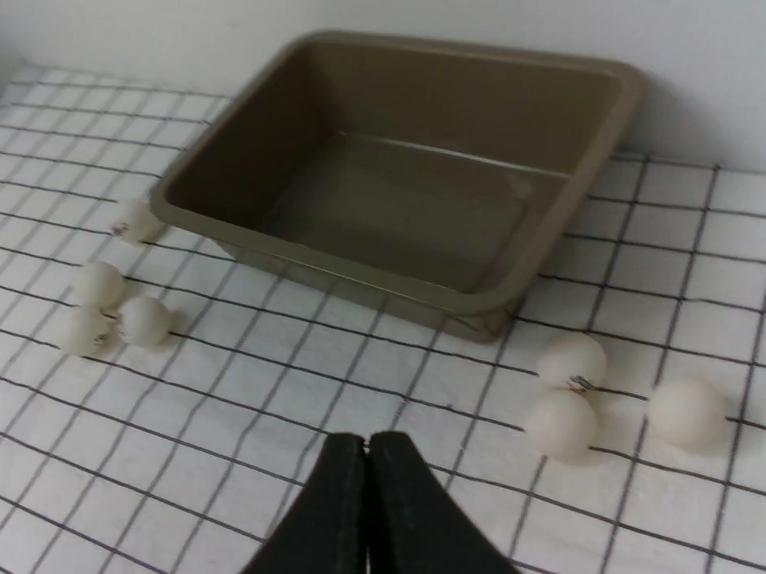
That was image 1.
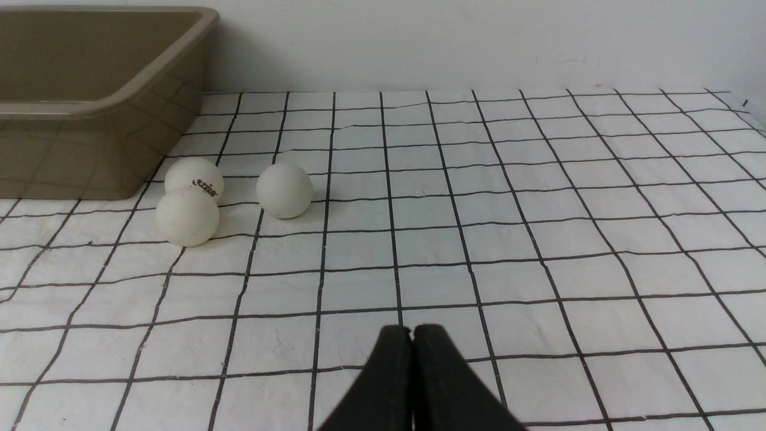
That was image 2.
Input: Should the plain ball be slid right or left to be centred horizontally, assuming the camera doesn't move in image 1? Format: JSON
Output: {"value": "left"}
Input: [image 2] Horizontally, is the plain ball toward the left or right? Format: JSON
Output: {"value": "left"}
